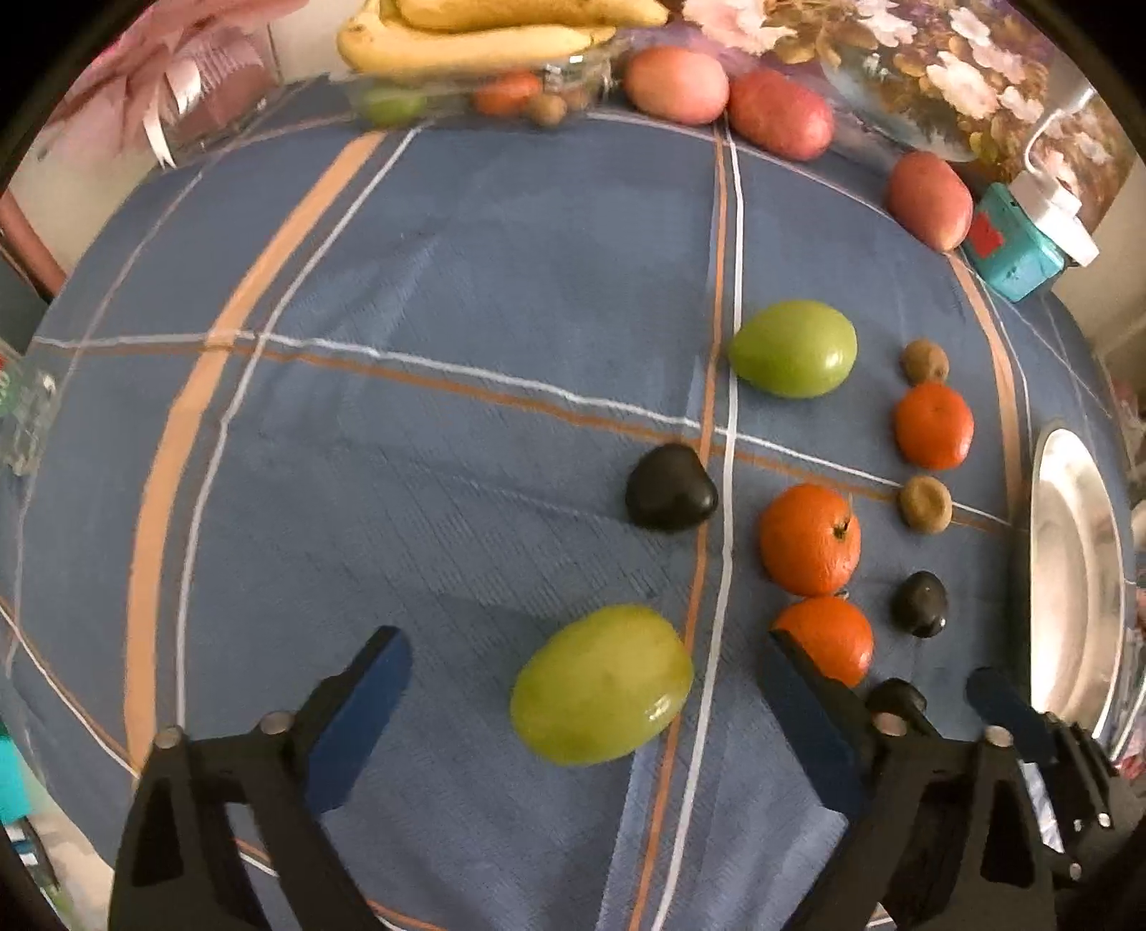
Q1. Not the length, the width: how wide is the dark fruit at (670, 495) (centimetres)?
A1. ~2.6 cm

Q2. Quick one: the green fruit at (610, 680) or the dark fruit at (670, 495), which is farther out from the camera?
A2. The dark fruit

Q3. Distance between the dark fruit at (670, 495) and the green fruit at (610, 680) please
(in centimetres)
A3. ~5.5 cm

